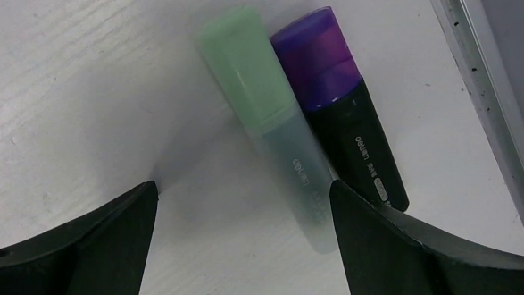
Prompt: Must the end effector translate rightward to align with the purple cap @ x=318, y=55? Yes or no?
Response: Yes.

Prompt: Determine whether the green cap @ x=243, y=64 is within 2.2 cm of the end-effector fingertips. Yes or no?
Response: No.

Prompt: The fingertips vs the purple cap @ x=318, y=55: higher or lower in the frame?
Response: Lower.

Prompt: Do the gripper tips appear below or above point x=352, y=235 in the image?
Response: Above.

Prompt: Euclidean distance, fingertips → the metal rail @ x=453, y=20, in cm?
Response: 12 cm.

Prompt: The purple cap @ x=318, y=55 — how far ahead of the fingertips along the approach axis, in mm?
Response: 25 mm.

